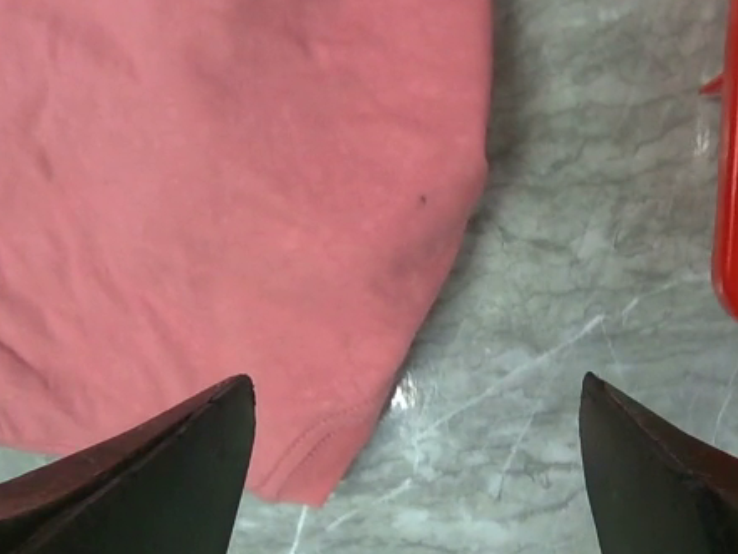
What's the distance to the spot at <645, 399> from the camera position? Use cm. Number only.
24.9
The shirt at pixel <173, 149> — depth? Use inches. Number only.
10.9
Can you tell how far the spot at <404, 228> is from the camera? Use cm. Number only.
24.0
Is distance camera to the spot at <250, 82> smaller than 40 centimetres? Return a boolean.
True
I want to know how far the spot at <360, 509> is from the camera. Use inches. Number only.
11.2
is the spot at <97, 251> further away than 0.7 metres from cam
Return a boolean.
False
